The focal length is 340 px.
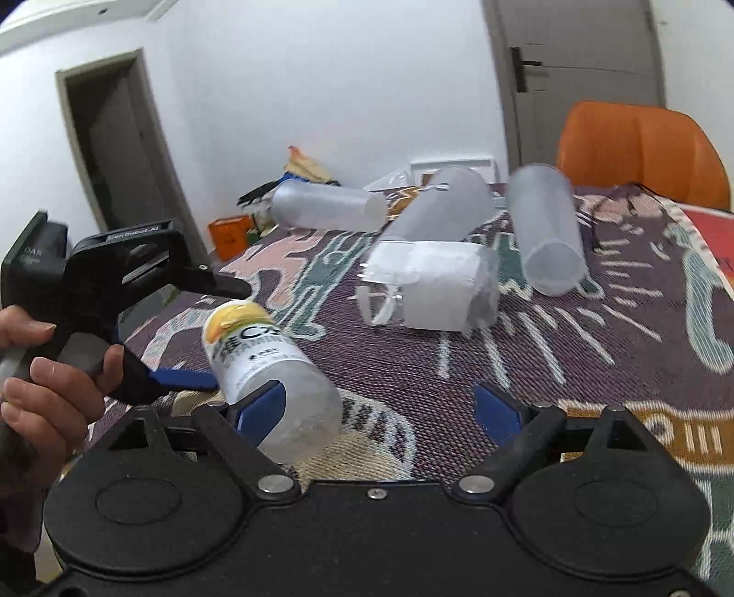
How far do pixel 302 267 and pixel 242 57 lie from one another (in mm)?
2143

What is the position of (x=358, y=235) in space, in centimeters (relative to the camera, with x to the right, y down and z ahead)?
(-2.4, -9.1, 46.1)

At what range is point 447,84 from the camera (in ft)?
4.733

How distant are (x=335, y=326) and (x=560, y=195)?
9.92 inches

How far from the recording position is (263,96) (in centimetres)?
181.2

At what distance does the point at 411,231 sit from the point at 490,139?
1.530 metres

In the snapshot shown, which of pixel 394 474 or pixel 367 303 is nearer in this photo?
pixel 394 474

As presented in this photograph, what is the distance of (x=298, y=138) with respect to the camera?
192.1cm

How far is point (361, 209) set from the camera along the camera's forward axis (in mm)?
435

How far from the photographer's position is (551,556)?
1.34 inches

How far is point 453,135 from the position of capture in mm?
1592

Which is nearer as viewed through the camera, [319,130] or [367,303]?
[367,303]

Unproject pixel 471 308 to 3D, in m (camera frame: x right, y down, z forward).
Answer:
(0.067, 0.005, 0.234)

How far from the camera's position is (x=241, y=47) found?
1630mm

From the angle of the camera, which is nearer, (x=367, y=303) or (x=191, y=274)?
(x=191, y=274)

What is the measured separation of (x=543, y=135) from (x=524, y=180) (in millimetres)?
1425

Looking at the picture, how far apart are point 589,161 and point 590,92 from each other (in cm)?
102.1

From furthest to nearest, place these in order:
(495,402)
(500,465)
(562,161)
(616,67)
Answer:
(616,67)
(562,161)
(495,402)
(500,465)

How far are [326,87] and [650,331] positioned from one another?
199.0 centimetres

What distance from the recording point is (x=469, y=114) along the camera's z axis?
4.900ft

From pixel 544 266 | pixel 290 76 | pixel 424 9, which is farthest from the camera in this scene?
pixel 290 76

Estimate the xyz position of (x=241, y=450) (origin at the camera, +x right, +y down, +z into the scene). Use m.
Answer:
(-0.030, 0.033, 0.067)

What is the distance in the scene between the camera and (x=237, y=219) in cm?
235.9
